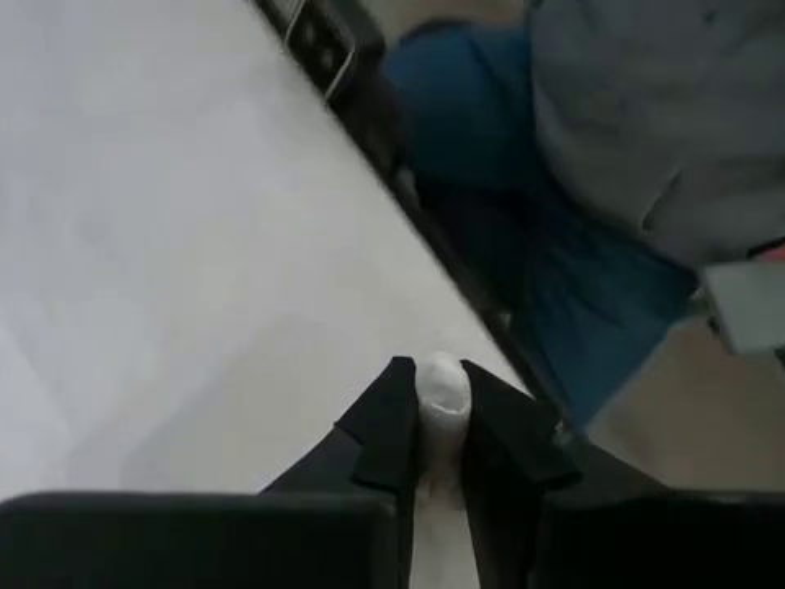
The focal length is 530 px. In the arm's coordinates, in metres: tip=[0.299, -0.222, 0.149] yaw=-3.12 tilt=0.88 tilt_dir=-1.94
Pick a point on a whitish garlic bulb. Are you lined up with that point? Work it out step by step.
Whitish garlic bulb: at (440, 390)
Spot straight below the gripper: (269, 475)
Error right in the picture ≈ -0.008 m, after correcting for the viewing angle (in raw pixels, the point is right of the landing spot)
Error up in the picture ≈ -0.005 m, after correcting for the viewing angle (in raw pixels, the point is above the landing spot)
Picture right, in the arm's axes = (cos(yaw), sin(yaw)) = (cos(-3.12), sin(-3.12)) = (-1.000, -0.022)
Picture up, in the arm's axes = (-sin(yaw), cos(yaw)) = (0.022, -1.000)
Move = error right × picture right + error up × picture up = -0.008 × (-1.000, -0.022) + (-0.005) × (0.022, -1.000) = (0.008, 0.005) m
Target = tip + move = (0.299, -0.222) + (0.008, 0.005) = (0.307, -0.217) m
Distance to move = √(0.008² + 0.005²) = 0.009 m
Lined up (within 0.02 m)? 0.009 < 0.02, so yes
